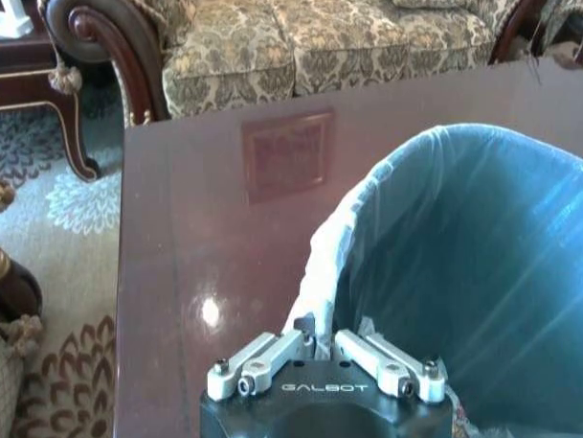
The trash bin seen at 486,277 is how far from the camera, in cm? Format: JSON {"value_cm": 25.0}
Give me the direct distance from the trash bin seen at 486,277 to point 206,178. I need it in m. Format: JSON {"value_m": 0.620}
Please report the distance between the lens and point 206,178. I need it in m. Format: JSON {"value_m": 0.741}
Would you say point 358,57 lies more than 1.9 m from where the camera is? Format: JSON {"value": false}
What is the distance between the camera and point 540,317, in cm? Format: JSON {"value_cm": 23.5}
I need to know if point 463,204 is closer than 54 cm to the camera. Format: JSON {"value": true}
